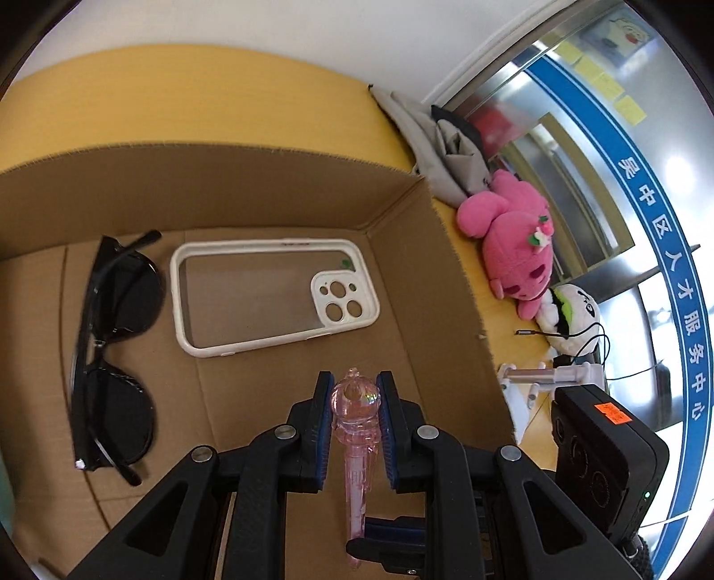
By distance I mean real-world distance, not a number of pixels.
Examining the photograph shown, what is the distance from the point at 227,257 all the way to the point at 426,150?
374mm

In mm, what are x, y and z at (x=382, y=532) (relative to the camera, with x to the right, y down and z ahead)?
(17, 129, 117)

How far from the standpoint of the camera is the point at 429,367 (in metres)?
0.216

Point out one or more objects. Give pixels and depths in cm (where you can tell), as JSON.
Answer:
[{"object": "white phone case", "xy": [272, 299], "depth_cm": 18.4}, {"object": "open cardboard box", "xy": [460, 312], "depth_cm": 18.9}, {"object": "clear pink pen", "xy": [356, 446]}, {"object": "white stand", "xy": [536, 379], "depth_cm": 26.2}, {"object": "pink plush", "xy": [518, 250], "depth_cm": 32.7}, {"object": "white plush", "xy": [574, 321], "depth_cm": 40.1}]

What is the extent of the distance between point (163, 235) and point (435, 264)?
20.4 cm

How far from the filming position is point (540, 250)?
309mm

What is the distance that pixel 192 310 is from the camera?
151 millimetres

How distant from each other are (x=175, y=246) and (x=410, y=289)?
0.612ft

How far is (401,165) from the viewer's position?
1.280 ft

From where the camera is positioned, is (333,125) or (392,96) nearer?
(333,125)

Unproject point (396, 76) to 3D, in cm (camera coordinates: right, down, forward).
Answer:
(11.3, -60.0, 51.8)

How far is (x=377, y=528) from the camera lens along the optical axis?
4.64 inches

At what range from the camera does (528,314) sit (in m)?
0.413

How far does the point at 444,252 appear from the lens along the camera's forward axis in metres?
0.195

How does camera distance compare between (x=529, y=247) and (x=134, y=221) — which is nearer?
(x=134, y=221)

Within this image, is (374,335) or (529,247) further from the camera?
(529,247)

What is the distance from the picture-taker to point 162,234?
0.505 ft
